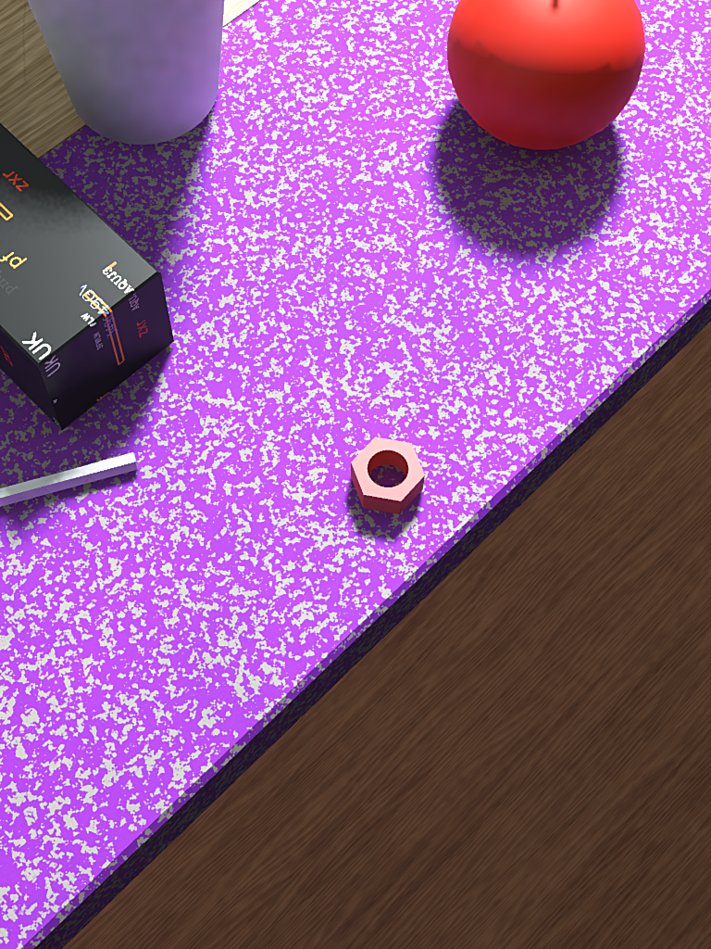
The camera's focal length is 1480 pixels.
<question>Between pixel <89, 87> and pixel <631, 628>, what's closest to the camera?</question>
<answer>Pixel <89, 87>.</answer>
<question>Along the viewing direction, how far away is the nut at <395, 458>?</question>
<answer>44.6 centimeters.</answer>
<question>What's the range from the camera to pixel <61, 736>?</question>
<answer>41.4 centimeters.</answer>
